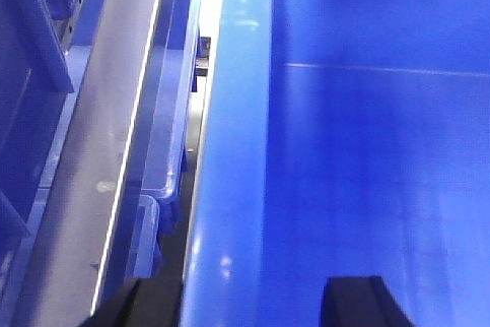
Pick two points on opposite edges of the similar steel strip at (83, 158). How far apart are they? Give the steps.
Actual size ≈ 3.9 cm
Edges: (62, 152), (124, 170)
Size in the image = √((124 − 62)² + (170 − 152)²) = 65 px
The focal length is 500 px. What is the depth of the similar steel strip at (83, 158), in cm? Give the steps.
Depth = focal length × actual size / size in the image = 500 × 3.9 / 65 = 30.0 cm
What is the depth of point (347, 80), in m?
0.340
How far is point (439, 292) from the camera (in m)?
0.268
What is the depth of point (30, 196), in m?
0.273
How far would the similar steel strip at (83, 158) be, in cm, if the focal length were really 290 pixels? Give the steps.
Depth = focal length × actual size / size in the image = 290 × 3.9 / 65 = 17.4 cm
